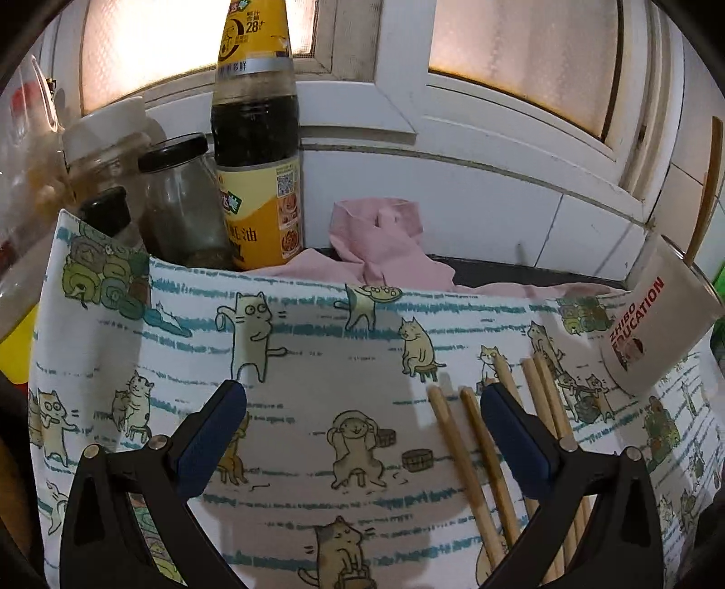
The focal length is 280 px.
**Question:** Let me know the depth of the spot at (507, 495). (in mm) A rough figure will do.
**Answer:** 105

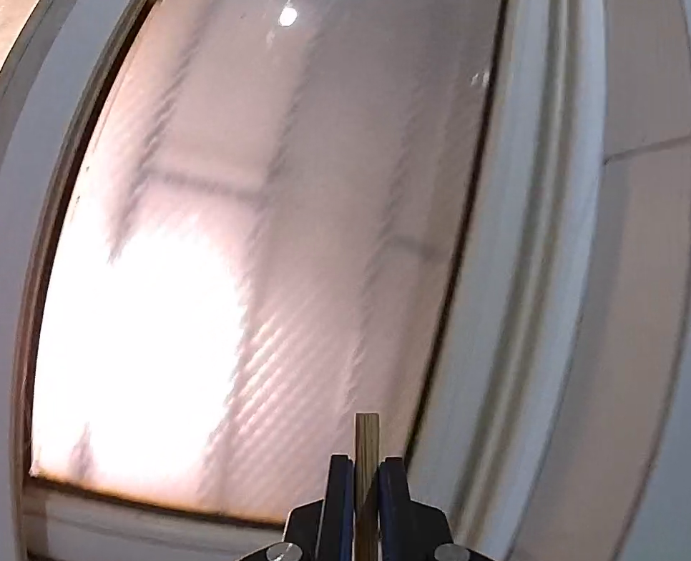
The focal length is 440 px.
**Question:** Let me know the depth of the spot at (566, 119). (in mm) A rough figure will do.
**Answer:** 332

